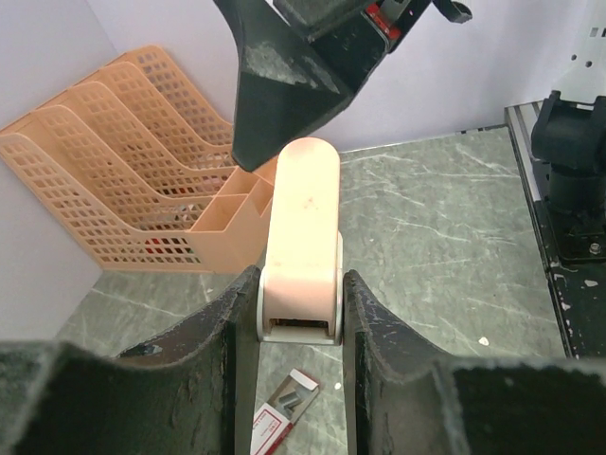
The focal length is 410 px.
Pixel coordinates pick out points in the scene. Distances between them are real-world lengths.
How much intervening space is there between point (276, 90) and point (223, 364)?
13.8cm

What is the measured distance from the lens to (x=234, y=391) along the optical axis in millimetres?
95

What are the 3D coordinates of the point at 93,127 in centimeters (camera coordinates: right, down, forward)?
(-37.3, -17.8, 74.2)

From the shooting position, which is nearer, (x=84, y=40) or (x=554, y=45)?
(x=554, y=45)

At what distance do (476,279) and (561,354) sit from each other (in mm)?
122

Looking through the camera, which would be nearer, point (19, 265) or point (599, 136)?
point (599, 136)

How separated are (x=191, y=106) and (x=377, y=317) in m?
0.824

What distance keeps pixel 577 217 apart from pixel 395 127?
40.3 cm

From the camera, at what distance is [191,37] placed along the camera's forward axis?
2.528ft

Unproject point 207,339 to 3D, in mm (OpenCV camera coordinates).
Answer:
(-19, 23, 83)

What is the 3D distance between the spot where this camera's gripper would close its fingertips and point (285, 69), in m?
0.100

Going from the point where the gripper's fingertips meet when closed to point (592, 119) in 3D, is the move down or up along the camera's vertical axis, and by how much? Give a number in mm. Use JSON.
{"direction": "up", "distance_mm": 126}

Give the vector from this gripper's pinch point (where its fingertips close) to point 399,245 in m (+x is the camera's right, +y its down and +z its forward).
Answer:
(0.132, 0.007, 0.409)

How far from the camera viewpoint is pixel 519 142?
638 mm

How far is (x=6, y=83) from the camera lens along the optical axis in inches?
25.05

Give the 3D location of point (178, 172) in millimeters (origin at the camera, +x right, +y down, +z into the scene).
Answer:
(-229, -102, 768)

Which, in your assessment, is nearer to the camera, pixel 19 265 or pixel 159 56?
pixel 19 265

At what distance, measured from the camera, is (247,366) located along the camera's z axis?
0.111 m

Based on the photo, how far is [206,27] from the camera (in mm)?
752

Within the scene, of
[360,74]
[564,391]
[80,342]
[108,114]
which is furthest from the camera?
[108,114]

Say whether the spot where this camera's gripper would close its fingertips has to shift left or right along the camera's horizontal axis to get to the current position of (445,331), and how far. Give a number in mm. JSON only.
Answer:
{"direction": "right", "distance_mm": 155}

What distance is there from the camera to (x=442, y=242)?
536mm

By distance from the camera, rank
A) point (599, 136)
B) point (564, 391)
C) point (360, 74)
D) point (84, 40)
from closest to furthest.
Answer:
point (564, 391) < point (360, 74) < point (599, 136) < point (84, 40)

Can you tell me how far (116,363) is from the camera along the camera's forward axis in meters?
0.044

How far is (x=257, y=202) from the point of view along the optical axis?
2.178 feet

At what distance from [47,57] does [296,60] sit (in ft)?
2.286

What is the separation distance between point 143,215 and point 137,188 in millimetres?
67
